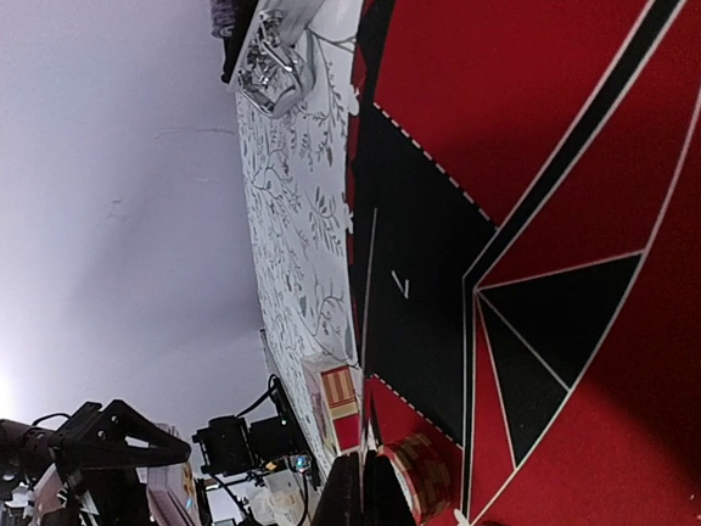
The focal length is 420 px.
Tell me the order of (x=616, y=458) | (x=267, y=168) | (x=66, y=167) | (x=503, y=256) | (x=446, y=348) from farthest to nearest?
(x=66, y=167), (x=267, y=168), (x=446, y=348), (x=503, y=256), (x=616, y=458)

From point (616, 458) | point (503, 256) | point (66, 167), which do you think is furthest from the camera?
point (66, 167)

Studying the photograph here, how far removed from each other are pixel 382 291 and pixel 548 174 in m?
0.108

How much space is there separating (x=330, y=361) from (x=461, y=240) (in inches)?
7.34

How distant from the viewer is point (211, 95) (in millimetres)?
557

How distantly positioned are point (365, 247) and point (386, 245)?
23mm

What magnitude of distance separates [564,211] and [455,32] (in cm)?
5.7

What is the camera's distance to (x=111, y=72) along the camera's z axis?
48.3 centimetres

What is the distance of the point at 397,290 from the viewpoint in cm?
16.9

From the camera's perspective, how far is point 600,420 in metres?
0.079

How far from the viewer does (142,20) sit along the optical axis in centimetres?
46.8

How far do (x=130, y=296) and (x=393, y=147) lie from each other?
2.069 ft

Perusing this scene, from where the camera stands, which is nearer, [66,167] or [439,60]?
[439,60]

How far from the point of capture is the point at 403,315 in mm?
167

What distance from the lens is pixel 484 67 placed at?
0.303 feet

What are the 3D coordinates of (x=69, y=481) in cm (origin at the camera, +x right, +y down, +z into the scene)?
(-20.2, 15.7, 22.3)

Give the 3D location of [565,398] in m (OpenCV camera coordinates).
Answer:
(0.053, 0.034, 0.090)

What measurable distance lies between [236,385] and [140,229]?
14.71 inches

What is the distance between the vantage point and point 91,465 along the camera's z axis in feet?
0.725

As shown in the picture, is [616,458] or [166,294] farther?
[166,294]

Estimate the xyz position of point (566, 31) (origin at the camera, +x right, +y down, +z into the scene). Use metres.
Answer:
(0.043, -0.047, 0.067)

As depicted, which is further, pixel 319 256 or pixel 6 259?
pixel 6 259

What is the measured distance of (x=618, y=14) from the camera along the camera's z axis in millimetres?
55
